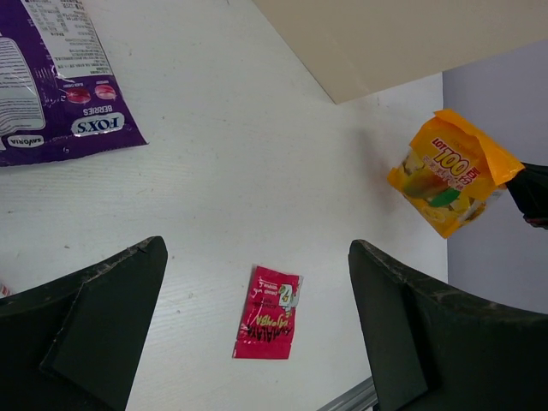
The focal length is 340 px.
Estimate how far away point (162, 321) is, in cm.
32.8
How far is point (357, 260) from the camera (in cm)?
13.7
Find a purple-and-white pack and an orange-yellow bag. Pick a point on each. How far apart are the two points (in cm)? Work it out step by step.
Purple-and-white pack: at (63, 109), depth ~ 24.6 cm
Orange-yellow bag: at (454, 169), depth ~ 45.7 cm
Gap in the image plane ~ 40.7 cm
Depth gap = 45.7 - 24.6 = 21.1 cm
Distance = sqrt(gap in the image plane**2 + depth gap**2) = sqrt(40.7**2 + 21.1**2) = 45.8 cm
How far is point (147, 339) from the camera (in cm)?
31.8
